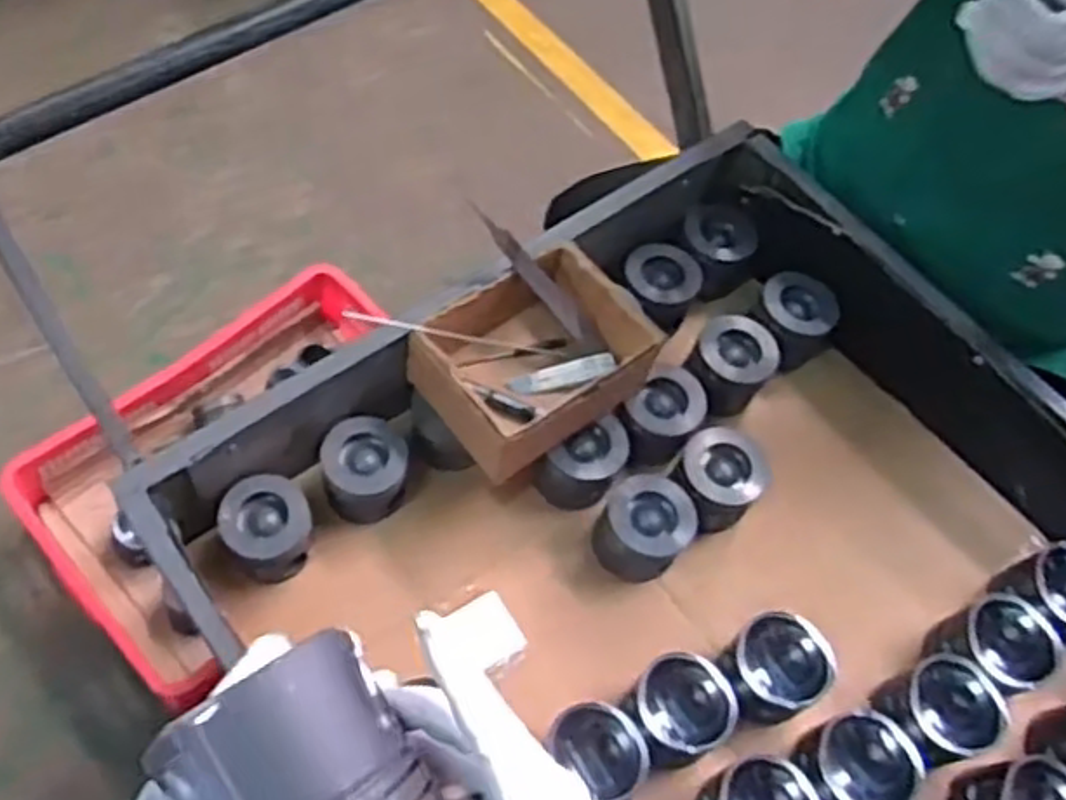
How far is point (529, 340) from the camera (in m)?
0.940
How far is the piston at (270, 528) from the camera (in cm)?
97.2
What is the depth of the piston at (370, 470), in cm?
100.9
